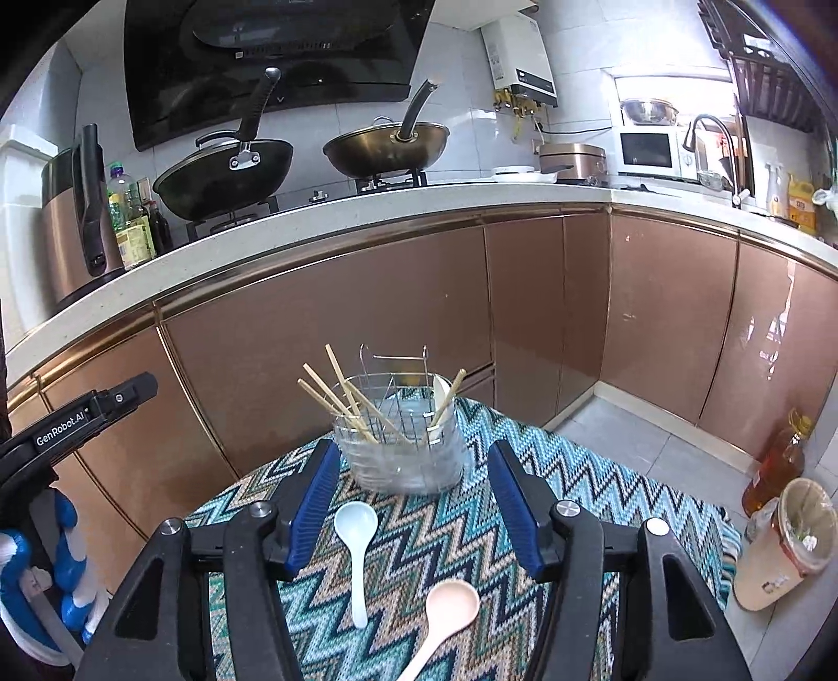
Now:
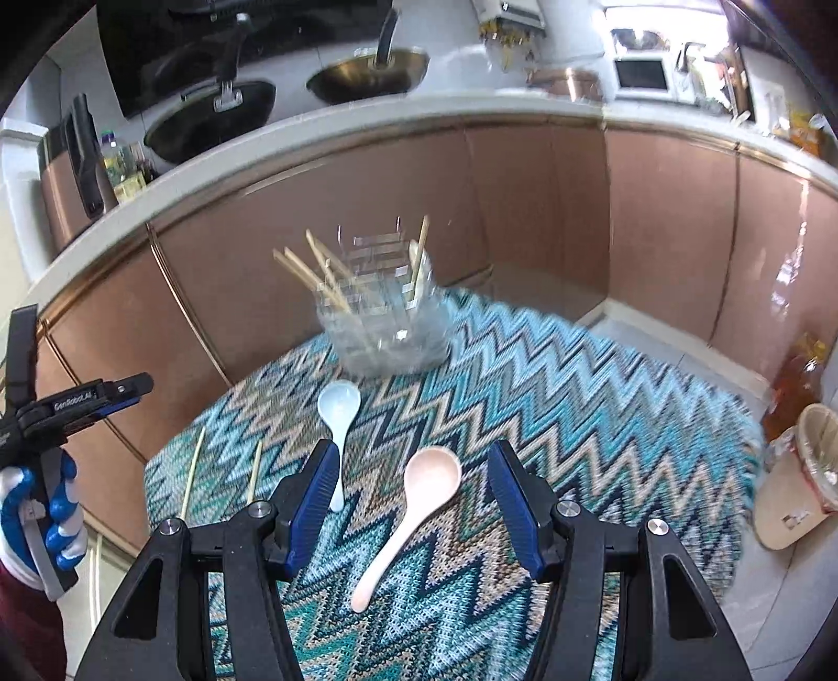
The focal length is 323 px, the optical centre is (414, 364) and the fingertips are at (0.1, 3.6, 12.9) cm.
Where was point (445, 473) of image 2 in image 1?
[464, 602]
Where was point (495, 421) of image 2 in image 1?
[506, 548]
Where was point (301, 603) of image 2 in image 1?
out of view
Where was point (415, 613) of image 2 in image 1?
out of view
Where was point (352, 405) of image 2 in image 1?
[369, 526]
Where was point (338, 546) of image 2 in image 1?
[365, 658]
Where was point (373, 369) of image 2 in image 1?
[386, 488]
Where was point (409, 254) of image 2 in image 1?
[433, 389]
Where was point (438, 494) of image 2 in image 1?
[457, 619]
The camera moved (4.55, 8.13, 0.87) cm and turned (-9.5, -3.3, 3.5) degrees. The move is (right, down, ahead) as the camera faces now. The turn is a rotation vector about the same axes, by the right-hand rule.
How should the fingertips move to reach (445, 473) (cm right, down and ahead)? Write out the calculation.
Same point in image 1: (464, 602)
Lens distortion: too large to triangulate
Estimated depth ≈ 24.8 cm
Right of the camera ≈ 2.5 cm
Down from the camera ≈ 8.8 cm
Offset = (right, down, depth) - fingertips = (2.5, 8.8, 24.8) - (0.1, 3.6, 12.9) = (2.4, 5.2, 11.9) cm
If I closed now, would that point be between the fingertips? no
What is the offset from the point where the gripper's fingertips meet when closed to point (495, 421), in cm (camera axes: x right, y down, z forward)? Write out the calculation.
Same point in image 1: (506, 548)
Lens distortion: too large to triangulate
Estimated depth ≈ 30.0 cm
Right of the camera ≈ 7.8 cm
Down from the camera ≈ 5.5 cm
Offset = (right, down, depth) - fingertips = (7.8, 5.5, 30.0) - (0.1, 3.6, 12.9) = (7.7, 1.9, 17.1) cm
If I closed now, would that point be between the fingertips? no
